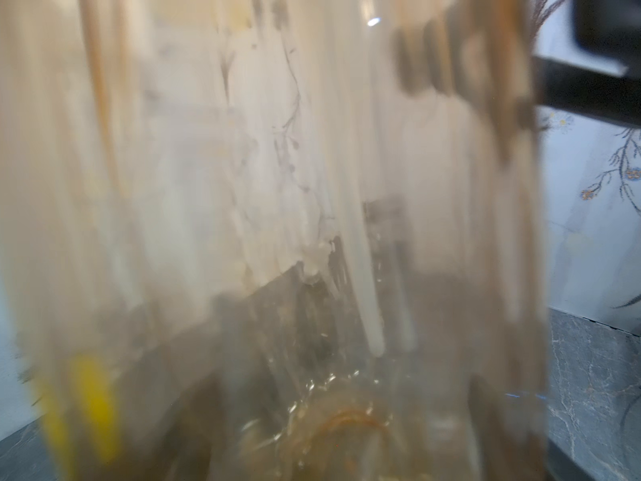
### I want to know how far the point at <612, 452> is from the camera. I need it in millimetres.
around 296 mm

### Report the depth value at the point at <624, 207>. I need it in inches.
around 16.8 in

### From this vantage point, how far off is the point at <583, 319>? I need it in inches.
around 18.4 in

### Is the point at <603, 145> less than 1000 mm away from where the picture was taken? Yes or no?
yes

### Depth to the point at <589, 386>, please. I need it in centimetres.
around 36.4 cm

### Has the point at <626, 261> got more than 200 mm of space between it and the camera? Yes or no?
yes

